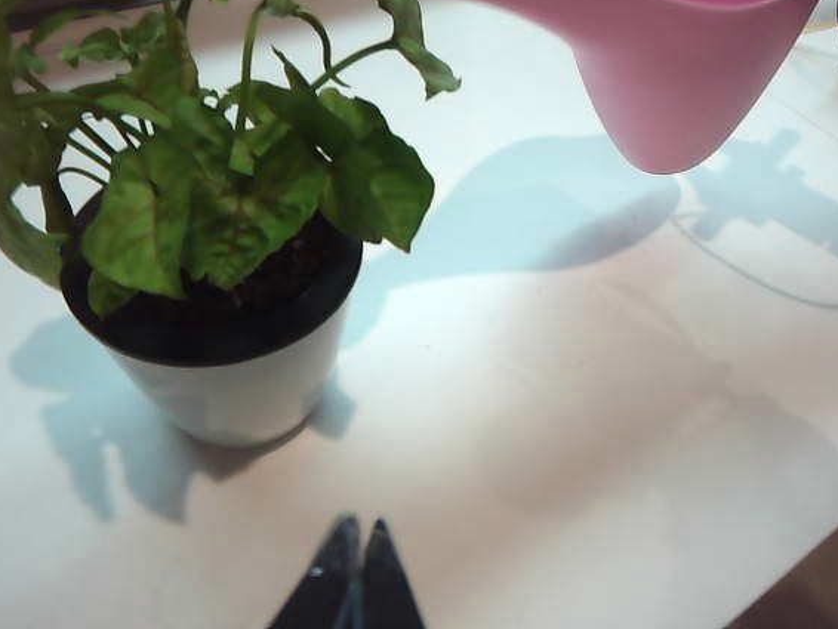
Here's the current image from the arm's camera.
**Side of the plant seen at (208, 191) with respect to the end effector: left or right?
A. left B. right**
A. left

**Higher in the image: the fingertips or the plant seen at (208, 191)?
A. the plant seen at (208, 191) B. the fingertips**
A. the plant seen at (208, 191)

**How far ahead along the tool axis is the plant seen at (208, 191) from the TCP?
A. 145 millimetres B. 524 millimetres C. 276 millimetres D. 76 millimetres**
A. 145 millimetres

